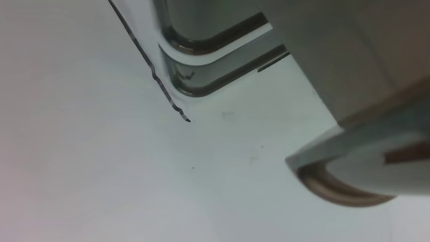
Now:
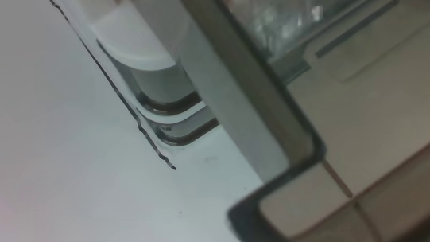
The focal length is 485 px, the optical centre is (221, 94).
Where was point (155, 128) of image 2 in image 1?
[173, 75]
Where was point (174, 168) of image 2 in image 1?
[188, 121]
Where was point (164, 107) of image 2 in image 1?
[191, 45]
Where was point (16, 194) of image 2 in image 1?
[18, 137]
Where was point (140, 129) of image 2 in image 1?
[154, 77]
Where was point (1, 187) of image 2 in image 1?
[3, 129]
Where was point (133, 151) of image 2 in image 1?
[146, 100]
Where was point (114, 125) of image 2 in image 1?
[126, 71]
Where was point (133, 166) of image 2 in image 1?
[144, 116]
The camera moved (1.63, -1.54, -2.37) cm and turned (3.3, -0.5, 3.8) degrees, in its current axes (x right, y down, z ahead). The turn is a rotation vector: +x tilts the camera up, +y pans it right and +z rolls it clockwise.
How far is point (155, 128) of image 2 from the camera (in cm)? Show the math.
Match in image 1: (173, 75)
Lens distortion: small
Without the rotation = (173, 75) rotated by (-3.3, 0.5, -3.8) degrees = (177, 106)
Disparity in x = 177 - 155 = 22 px
Pixels from centre = 177 - 221 = -44 px
Depth = (focal length * move right - pixels from centre * move ahead) / disparity = (485 * 1.63 - (-44) * (-2.37)) / 22 = (790.55 - 104.28) / 22 = 686.27 / 22 = 31.2 cm
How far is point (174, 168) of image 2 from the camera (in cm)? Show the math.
Match in image 1: (188, 121)
Lens distortion: small
Without the rotation = (188, 121) rotated by (-3.3, 0.5, -3.8) degrees = (195, 151)
Disparity in x = 195 - 174 = 21 px
Pixels from centre = 195 - 221 = -26 px
Depth = (focal length * move right - pixels from centre * move ahead) / disparity = (485 * 1.63 - (-26) * (-2.37)) / 21 = (790.55 - 61.62) / 21 = 728.93 / 21 = 34.7 cm
